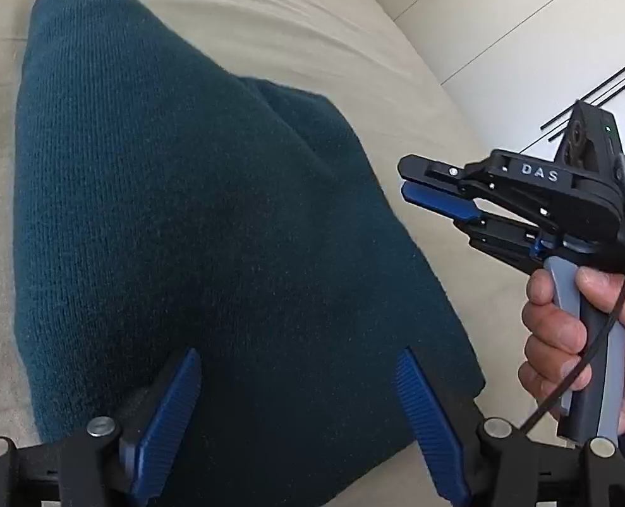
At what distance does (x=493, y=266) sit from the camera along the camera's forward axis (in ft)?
1.67

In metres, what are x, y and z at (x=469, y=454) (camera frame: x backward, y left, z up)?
(-0.067, -0.032, -0.041)

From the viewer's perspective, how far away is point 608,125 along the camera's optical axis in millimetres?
186

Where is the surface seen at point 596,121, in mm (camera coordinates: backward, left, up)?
(-190, -185, 83)

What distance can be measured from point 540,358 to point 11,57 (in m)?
0.35

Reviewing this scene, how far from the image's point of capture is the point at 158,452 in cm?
7.1

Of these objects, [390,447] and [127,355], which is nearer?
[127,355]

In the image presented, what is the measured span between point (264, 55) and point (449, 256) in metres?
0.29

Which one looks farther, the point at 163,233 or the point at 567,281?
the point at 567,281

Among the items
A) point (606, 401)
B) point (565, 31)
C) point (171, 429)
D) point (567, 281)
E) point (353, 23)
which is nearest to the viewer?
point (171, 429)

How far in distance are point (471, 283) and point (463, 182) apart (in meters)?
0.25

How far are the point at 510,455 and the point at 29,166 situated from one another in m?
0.16

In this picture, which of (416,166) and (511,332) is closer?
(416,166)

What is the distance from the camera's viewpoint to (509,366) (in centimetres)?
40.4

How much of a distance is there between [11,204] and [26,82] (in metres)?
0.06

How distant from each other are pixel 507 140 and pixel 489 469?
178.5 cm

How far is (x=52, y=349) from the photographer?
3.52 inches

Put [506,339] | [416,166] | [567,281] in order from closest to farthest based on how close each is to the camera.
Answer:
1. [567,281]
2. [416,166]
3. [506,339]

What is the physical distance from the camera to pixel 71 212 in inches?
4.02

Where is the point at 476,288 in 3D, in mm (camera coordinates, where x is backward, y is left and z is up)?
(-429, -193, -41)

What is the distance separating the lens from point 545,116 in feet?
4.61

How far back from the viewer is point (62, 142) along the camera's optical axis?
4.28 inches

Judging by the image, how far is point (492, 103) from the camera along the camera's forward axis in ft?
5.13
